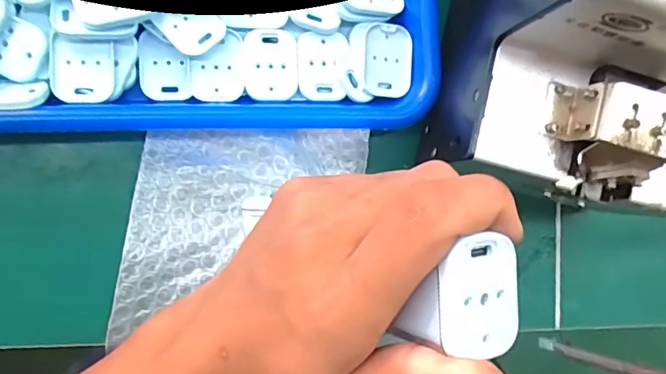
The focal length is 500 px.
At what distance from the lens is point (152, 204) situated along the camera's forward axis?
263 millimetres

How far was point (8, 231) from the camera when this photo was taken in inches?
10.41

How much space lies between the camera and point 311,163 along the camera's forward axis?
285mm

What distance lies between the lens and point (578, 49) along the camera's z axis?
22.5 cm

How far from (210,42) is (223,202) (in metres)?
0.086

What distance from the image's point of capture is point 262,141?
0.276 m

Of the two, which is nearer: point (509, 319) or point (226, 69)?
point (509, 319)

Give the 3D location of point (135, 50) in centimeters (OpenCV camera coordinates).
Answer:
(-10.3, -7.1, 25.9)

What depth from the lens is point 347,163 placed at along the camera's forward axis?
0.290m

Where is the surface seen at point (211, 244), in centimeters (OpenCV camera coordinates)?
(-6.5, 3.1, 26.8)

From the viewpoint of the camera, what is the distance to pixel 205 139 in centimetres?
27.5

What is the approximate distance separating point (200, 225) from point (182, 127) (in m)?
0.054

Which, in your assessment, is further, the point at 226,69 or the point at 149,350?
the point at 226,69

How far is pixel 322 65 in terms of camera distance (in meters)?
0.277

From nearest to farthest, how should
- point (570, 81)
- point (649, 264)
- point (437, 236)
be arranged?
point (437, 236), point (570, 81), point (649, 264)

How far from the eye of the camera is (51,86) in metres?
0.243

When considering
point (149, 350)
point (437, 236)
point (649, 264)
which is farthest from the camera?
point (649, 264)

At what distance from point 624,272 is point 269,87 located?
255 mm

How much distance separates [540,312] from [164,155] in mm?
248

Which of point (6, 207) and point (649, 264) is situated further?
point (649, 264)

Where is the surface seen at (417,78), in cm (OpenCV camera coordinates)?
(4.7, -6.1, 27.9)

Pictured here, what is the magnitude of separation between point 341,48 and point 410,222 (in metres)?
0.162
